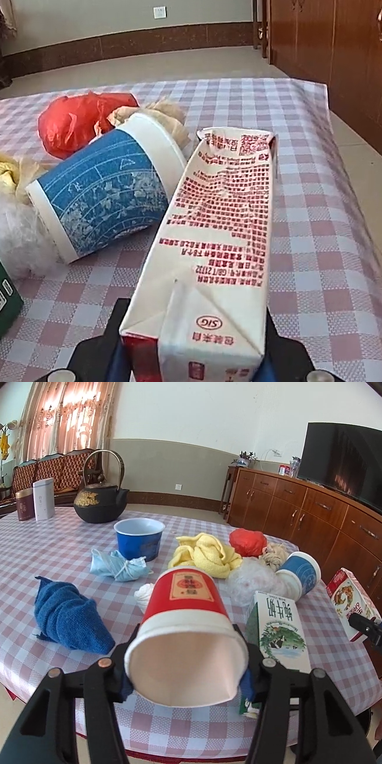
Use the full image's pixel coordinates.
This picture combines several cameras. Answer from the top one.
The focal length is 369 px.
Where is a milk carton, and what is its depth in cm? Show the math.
Pixel: (214, 251)
Edges: (144, 263), (268, 274)
Size in pixels = sqrt((268 - 144)^2 + (274 - 263)^2) = 124 px
Actual size ≈ 3.7 cm
Depth = focal length * actual size / size in pixels = 369 * 3.7 / 124 = 11.0 cm
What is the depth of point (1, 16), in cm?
207.3
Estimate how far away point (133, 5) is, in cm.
225.1
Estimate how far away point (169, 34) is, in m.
2.411
